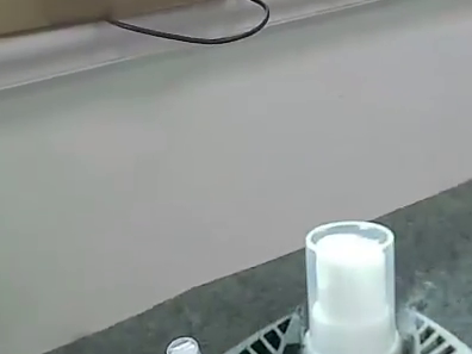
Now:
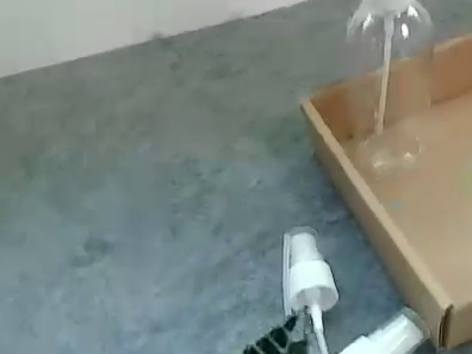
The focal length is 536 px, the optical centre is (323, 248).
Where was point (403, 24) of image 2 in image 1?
out of view
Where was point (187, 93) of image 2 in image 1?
out of view
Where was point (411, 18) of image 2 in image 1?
out of view
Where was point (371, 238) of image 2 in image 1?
out of view
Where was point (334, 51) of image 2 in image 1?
out of view
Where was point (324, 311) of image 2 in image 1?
out of view
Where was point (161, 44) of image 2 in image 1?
out of view
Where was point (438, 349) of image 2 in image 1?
out of view
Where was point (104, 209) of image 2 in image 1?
out of view
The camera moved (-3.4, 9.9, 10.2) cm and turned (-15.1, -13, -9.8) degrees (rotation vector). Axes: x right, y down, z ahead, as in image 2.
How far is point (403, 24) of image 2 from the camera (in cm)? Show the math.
In image 1: out of view, so can't triangulate
Depth by eye: about 23.8 cm
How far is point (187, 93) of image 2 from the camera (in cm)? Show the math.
In image 1: out of view, so can't triangulate
Depth by eye: about 37.7 cm
